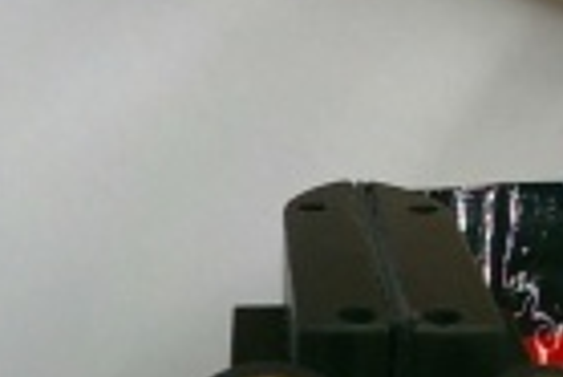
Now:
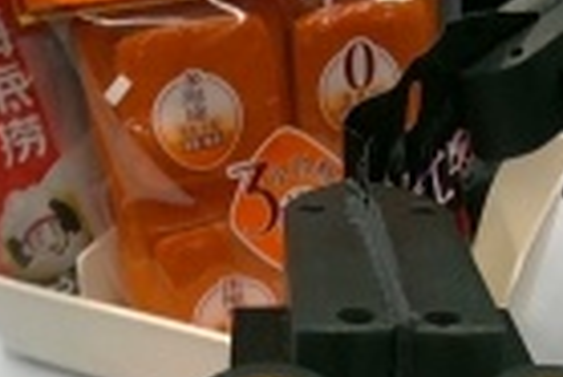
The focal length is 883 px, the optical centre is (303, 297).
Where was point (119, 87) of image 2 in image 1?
out of view
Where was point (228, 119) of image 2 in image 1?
out of view
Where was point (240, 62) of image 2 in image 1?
out of view
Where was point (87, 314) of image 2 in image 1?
out of view
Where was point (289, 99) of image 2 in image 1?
out of view
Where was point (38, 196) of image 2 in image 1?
out of view
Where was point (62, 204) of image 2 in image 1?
out of view
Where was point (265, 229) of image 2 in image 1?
out of view
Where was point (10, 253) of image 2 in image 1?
out of view
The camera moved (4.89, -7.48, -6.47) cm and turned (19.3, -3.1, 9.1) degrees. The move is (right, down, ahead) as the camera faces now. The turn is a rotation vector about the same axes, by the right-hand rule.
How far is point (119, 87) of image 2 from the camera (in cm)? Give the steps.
Match in image 1: out of view, so can't triangulate
Estimated depth ≈ 31.0 cm
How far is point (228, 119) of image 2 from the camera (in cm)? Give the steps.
Match in image 1: out of view, so can't triangulate
Estimated depth ≈ 33.0 cm
